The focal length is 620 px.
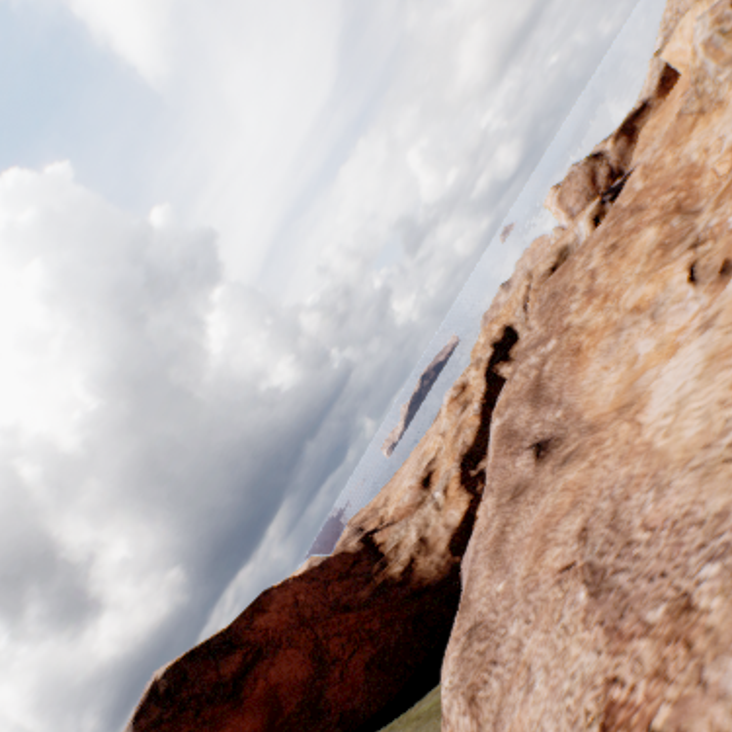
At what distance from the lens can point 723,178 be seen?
20.6 m

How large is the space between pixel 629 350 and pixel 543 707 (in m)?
12.0

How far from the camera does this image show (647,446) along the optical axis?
10.3 meters

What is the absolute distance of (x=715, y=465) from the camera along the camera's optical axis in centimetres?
814

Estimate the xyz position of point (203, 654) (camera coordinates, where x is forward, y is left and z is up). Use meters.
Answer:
(25.15, 6.98, -12.52)

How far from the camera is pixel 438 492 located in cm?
3512

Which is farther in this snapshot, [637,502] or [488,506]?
[488,506]

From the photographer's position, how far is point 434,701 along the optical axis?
1733 cm

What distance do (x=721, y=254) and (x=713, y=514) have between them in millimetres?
11195

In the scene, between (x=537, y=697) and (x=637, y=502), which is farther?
(x=637, y=502)

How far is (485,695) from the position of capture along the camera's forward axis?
387 inches

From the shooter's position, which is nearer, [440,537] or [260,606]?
[260,606]

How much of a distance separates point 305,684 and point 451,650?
14.2m

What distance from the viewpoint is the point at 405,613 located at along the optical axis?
26.7 metres

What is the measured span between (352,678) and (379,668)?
122 centimetres

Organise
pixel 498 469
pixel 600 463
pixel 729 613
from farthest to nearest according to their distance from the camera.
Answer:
1. pixel 498 469
2. pixel 600 463
3. pixel 729 613

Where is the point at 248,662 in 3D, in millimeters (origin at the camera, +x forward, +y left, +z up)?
(25147, 5040, -12862)

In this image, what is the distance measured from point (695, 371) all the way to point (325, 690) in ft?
67.6

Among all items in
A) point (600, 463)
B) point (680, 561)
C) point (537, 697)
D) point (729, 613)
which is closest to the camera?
point (729, 613)

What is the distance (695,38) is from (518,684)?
26.1 metres

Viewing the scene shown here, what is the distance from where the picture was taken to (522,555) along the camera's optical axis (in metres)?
12.8

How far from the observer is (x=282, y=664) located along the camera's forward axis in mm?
25016

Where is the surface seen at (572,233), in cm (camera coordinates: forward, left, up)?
(3468, -1088, 662)
